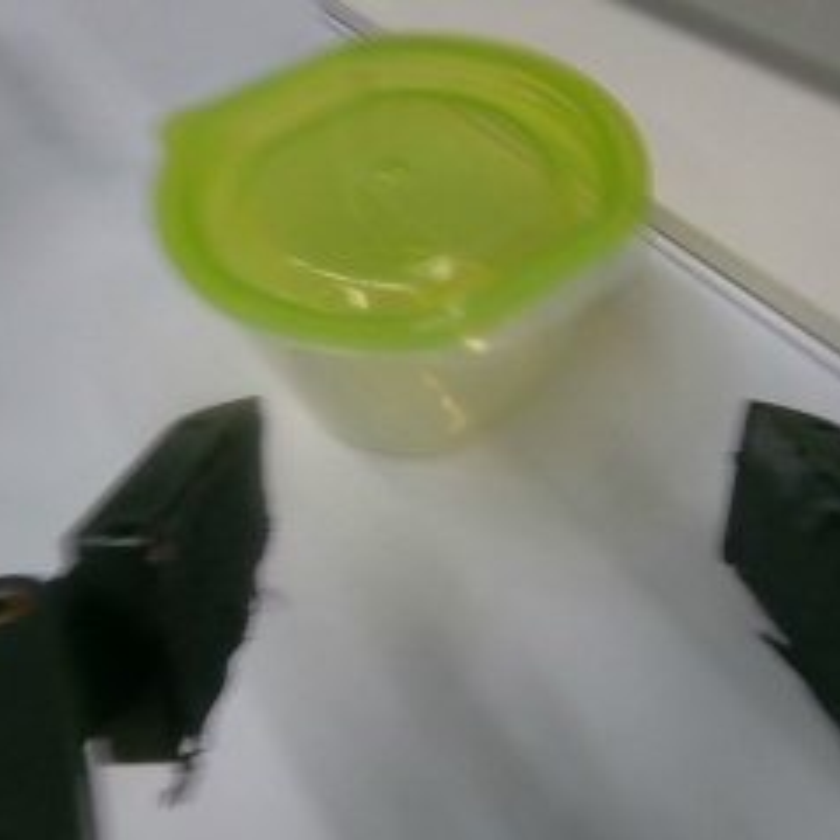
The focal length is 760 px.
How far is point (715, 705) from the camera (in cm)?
15.2
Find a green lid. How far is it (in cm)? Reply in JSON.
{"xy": [390, 190], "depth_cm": 16.8}
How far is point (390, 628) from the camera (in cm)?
16.7
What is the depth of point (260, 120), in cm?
18.0
